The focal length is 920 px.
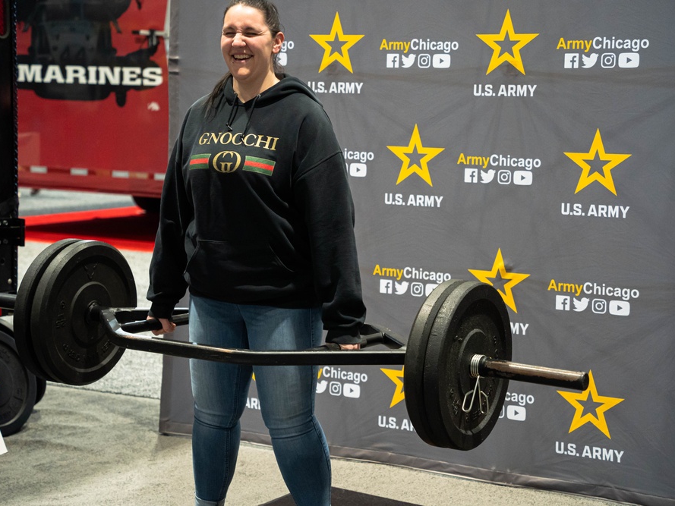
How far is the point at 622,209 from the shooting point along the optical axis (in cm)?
327

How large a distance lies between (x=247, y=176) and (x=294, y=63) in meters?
1.47

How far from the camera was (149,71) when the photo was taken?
7.97m

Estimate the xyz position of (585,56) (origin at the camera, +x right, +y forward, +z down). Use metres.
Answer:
(0.87, 3.26, -0.69)

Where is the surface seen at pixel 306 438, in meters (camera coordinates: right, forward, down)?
(-0.09, 2.55, 0.51)

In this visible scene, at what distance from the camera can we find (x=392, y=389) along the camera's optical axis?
366cm

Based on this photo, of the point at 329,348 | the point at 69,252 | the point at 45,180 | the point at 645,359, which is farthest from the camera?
the point at 45,180

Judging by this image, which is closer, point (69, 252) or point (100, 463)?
point (69, 252)

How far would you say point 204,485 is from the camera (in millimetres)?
2672

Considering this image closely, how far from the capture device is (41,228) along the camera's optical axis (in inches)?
366

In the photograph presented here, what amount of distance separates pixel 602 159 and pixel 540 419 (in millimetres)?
987

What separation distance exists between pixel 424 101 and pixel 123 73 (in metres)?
5.18

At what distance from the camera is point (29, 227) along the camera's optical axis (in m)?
9.40

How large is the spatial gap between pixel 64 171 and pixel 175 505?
5.98 metres

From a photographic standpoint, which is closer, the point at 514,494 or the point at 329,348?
the point at 329,348

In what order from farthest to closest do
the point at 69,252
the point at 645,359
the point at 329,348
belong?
the point at 645,359 > the point at 69,252 > the point at 329,348

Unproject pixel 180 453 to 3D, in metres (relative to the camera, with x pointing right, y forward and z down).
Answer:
(-0.65, 3.81, 0.83)

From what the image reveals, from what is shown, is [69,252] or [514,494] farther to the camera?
[514,494]

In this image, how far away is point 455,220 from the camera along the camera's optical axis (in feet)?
11.5

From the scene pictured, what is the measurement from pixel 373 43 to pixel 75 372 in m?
1.68

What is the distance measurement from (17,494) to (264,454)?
994 mm

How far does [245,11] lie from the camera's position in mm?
2413

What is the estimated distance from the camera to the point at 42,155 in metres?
8.69
